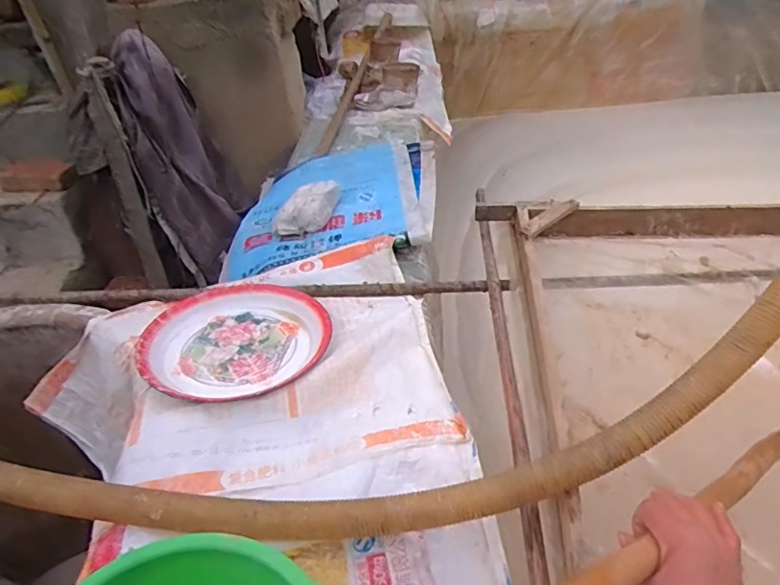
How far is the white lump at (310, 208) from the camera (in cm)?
147.4
